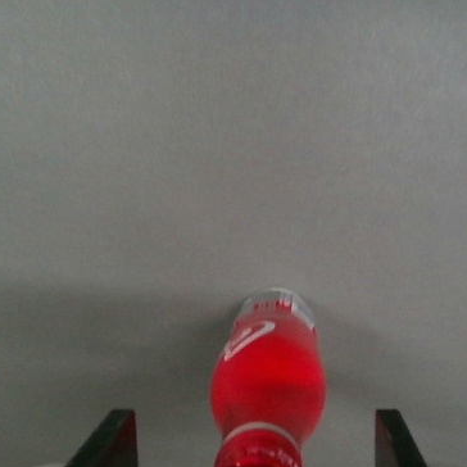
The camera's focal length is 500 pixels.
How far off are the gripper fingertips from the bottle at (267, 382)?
3.9 centimeters.
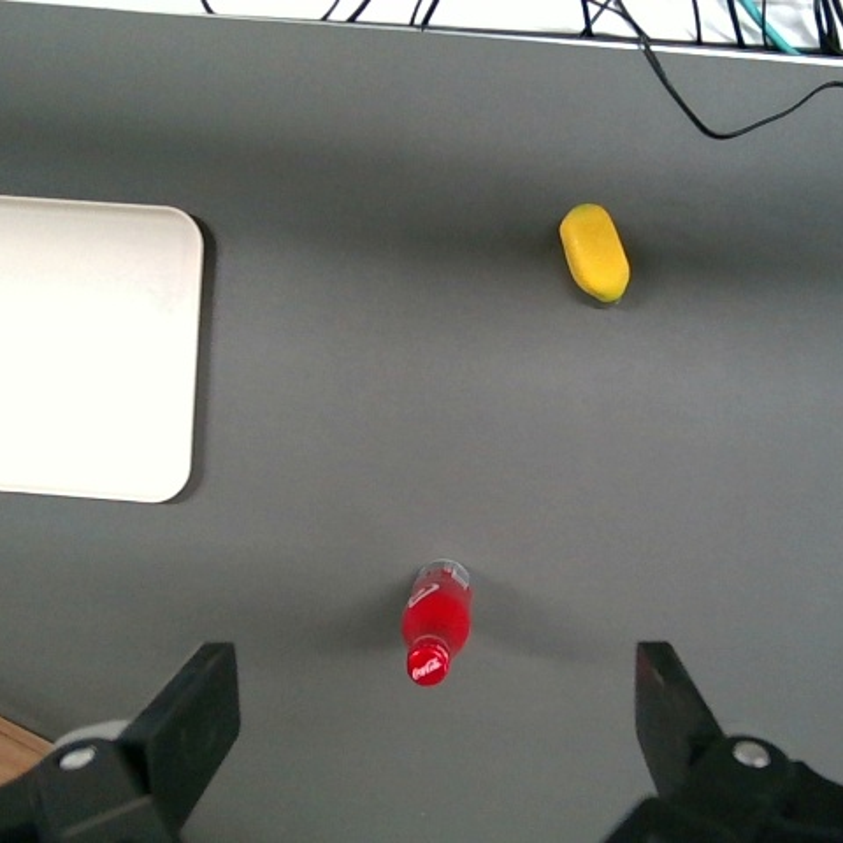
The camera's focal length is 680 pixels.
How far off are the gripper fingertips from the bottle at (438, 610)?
35.1 centimeters.
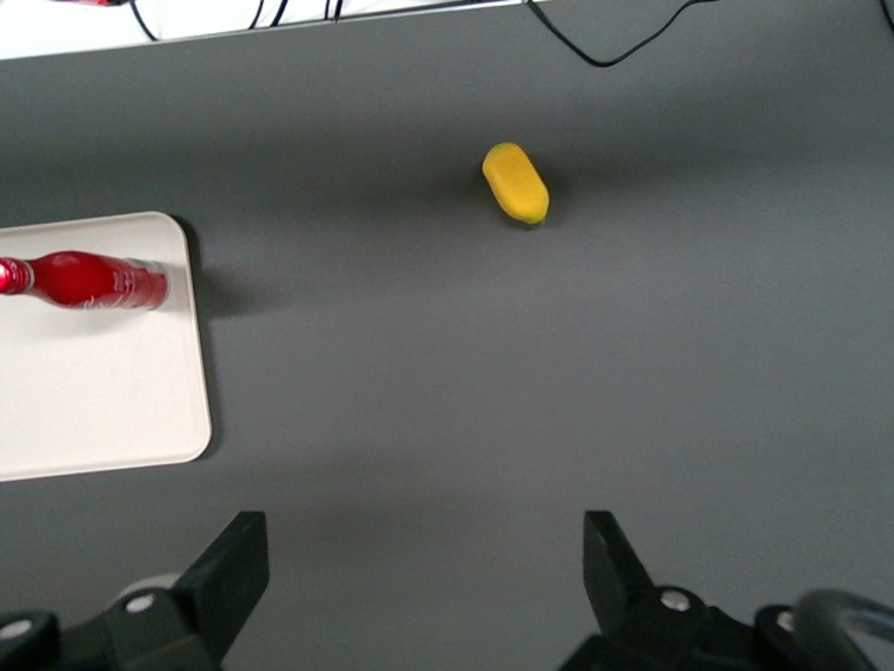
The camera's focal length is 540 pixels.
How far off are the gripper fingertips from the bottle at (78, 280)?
43.2 centimeters.
